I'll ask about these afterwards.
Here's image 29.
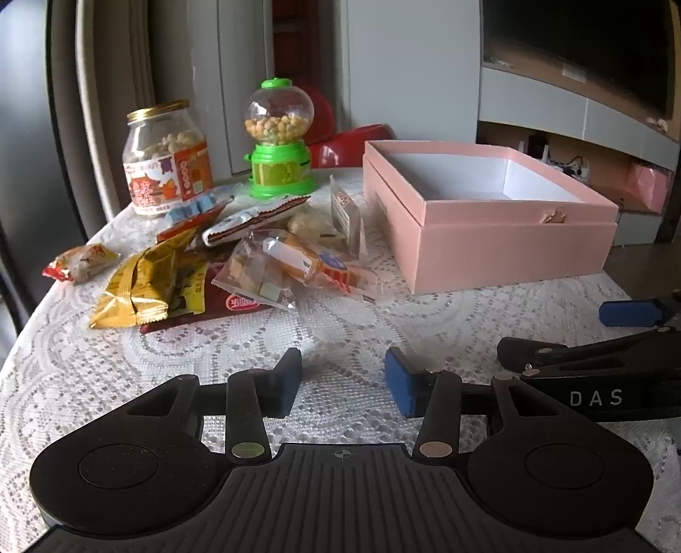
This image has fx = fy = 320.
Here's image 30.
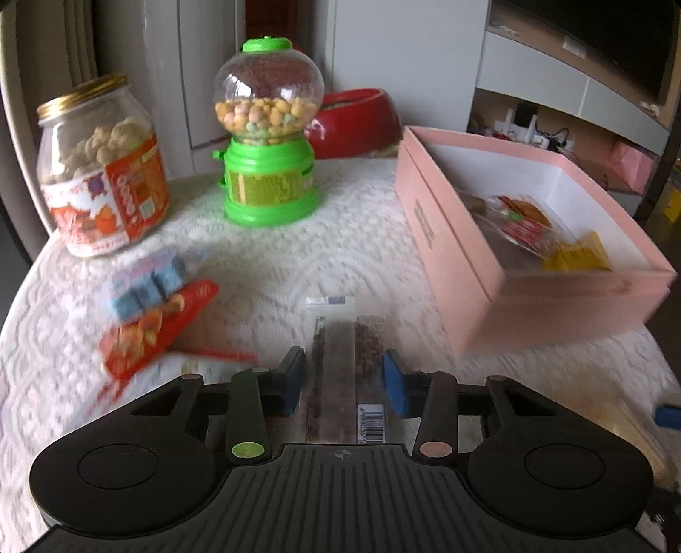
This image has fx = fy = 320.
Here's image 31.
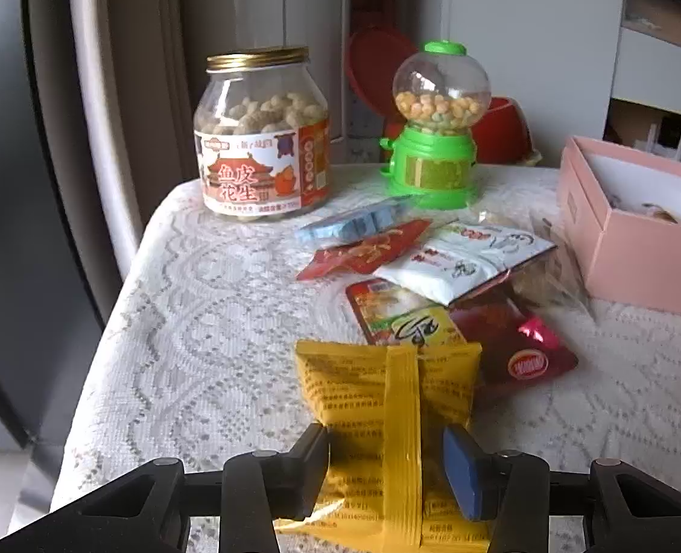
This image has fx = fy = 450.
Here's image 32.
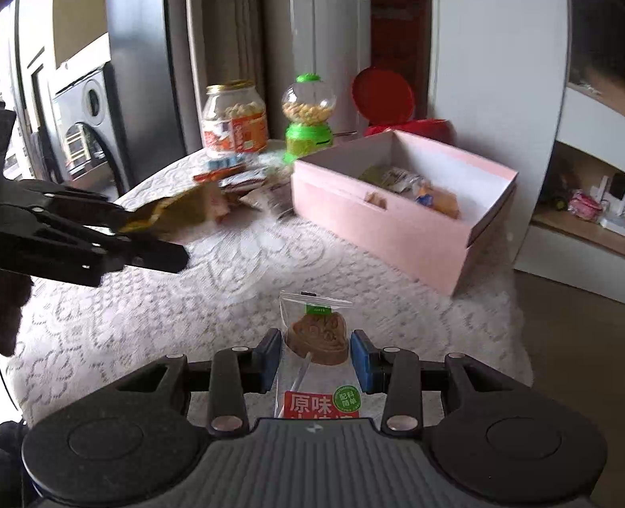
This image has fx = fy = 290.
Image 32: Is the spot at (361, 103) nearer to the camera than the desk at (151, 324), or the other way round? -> desk at (151, 324)
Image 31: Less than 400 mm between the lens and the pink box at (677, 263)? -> yes
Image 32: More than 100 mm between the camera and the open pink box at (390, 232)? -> yes
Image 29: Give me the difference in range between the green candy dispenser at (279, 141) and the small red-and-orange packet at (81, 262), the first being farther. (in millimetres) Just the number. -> 111
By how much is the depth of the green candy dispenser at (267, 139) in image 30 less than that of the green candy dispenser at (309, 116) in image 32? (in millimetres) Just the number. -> 203
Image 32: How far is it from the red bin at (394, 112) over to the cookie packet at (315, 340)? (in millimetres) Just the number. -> 824
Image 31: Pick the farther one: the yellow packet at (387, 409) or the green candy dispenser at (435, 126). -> green candy dispenser
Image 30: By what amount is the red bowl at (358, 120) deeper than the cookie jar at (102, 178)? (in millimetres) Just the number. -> 298
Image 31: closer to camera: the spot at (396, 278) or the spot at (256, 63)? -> spot at (396, 278)
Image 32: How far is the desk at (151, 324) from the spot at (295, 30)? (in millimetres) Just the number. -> 846
